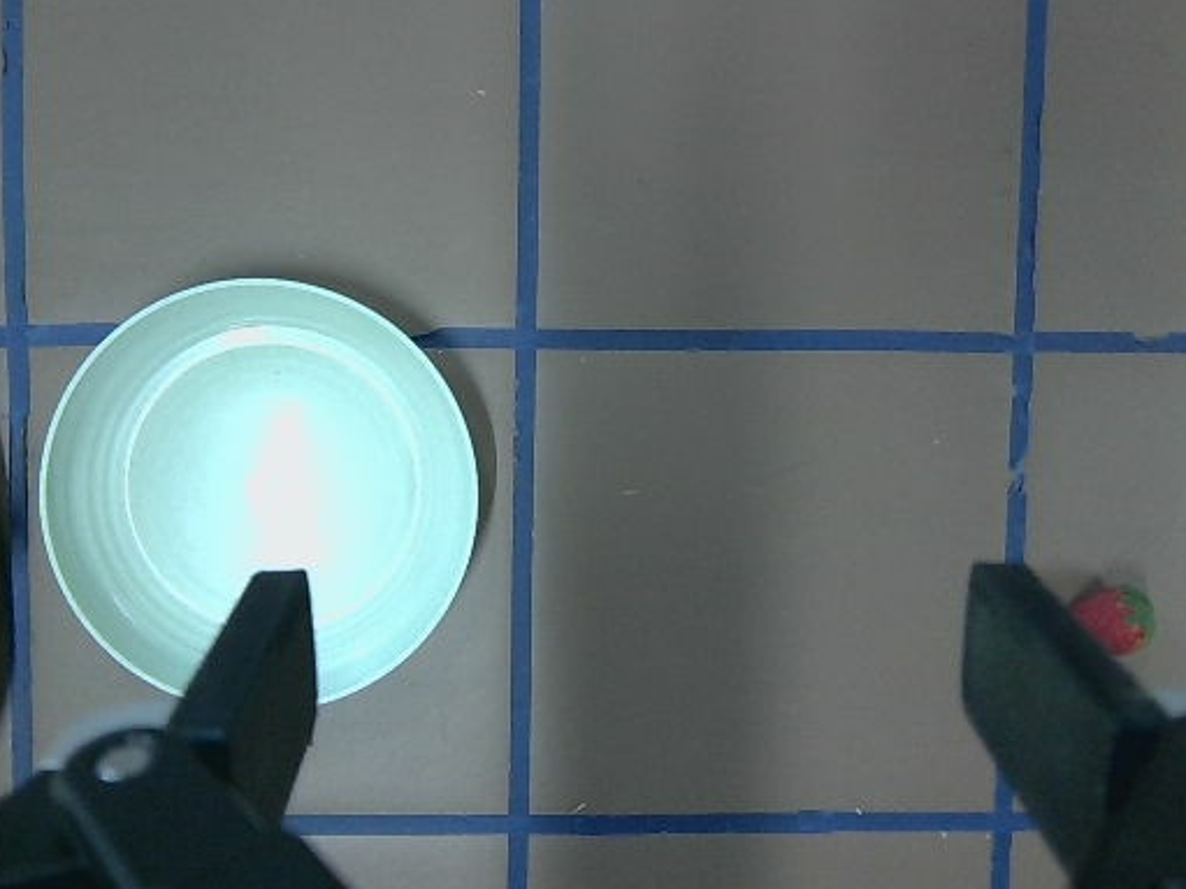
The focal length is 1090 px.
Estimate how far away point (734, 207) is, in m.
0.513
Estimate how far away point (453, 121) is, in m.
0.508
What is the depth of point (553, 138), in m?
0.509
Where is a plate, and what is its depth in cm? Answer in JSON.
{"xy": [254, 425], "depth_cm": 50.8}
